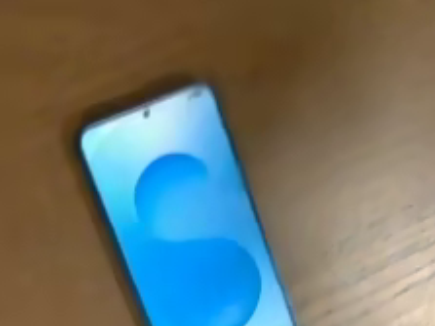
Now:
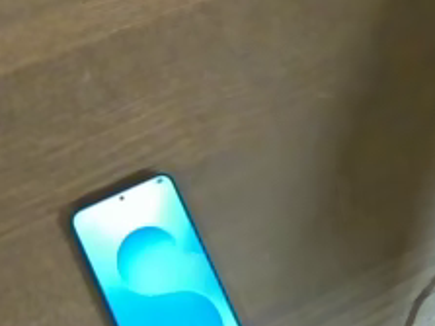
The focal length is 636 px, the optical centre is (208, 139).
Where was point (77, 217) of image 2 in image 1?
[86, 135]
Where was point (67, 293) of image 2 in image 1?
[68, 234]
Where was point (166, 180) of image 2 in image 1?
[205, 92]
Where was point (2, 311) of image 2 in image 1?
out of view
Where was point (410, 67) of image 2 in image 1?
out of view
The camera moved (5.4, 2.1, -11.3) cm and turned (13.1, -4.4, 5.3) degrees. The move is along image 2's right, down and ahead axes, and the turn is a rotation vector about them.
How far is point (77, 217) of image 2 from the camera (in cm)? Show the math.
In image 1: (86, 135)
Lens distortion: small
With the camera's turn undone = (86, 135) rotated by (-13.1, 4.4, -5.3) degrees = (141, 291)
Parallax in y = 291 - 217 = 74 px
Pixels from centre = 291 - 139 = 152 px
Depth = (focal length · move down - pixels from centre · move ahead) / parallax = (636 · 2.1 - 152 · (-11.3)) / 74 = (1335.6 - (-1717.6)) / 74 = 3053.2 / 74 = 41.3 cm
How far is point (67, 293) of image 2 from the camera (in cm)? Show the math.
In image 1: (68, 234)
Lens distortion: small
With the camera's turn undone = (68, 234) rotated by (-13.1, 4.4, -5.3) degrees = (128, 399)
Parallax in y = 399 - 293 = 106 px
Pixels from centre = 399 - 139 = 260 px
Depth = (focal length · move down - pixels from centre · move ahead) / parallax = (636 · 2.1 - 260 · (-11.3)) / 106 = (1335.6 - (-2938)) / 106 = 4273.6 / 106 = 40.3 cm
